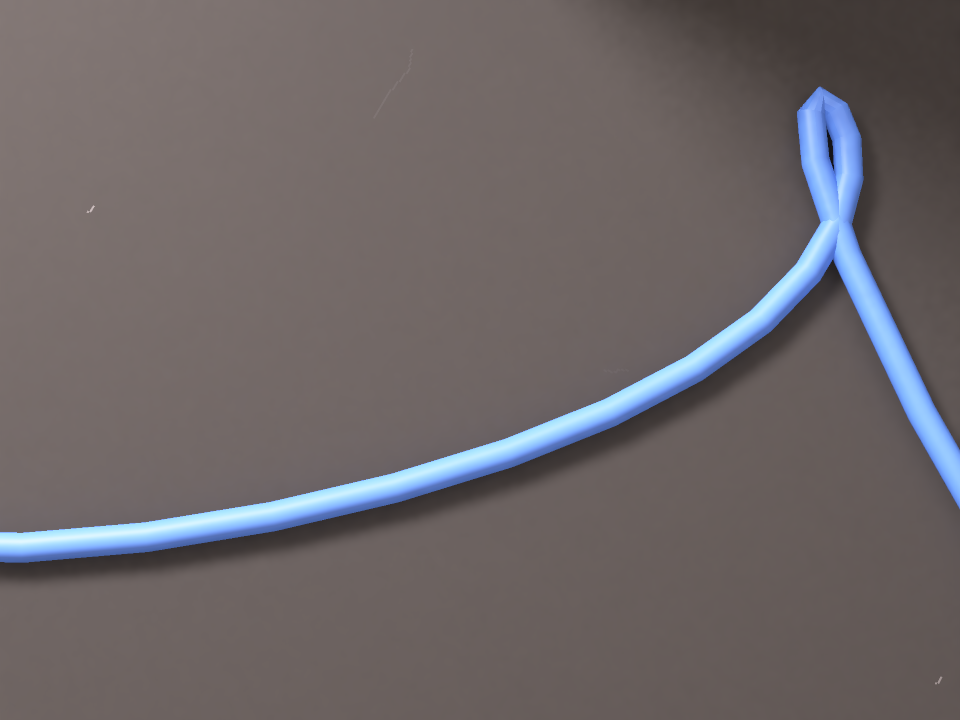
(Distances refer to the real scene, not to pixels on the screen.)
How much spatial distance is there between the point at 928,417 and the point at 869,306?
0.077ft

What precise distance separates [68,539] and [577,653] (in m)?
0.094

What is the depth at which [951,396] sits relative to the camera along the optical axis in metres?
0.451

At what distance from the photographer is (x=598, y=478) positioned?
0.443 metres

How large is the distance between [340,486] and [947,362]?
0.117 m

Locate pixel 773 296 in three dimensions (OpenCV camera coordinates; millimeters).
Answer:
(55, -12, 447)

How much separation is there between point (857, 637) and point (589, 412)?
65 mm

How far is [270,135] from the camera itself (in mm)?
452

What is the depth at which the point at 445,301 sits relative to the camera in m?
0.448

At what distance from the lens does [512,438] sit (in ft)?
1.440

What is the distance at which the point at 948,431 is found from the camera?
0.445m

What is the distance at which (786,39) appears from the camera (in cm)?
46.3

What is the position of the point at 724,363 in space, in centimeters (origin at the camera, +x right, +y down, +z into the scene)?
(4.6, 0.1, 44.6)

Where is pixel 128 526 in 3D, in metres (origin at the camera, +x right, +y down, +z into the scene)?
(-0.063, 0.030, 0.431)

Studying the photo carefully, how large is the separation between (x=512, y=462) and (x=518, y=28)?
0.281 ft

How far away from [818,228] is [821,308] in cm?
1.5

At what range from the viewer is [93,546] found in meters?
0.429

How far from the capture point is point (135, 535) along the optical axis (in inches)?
16.91
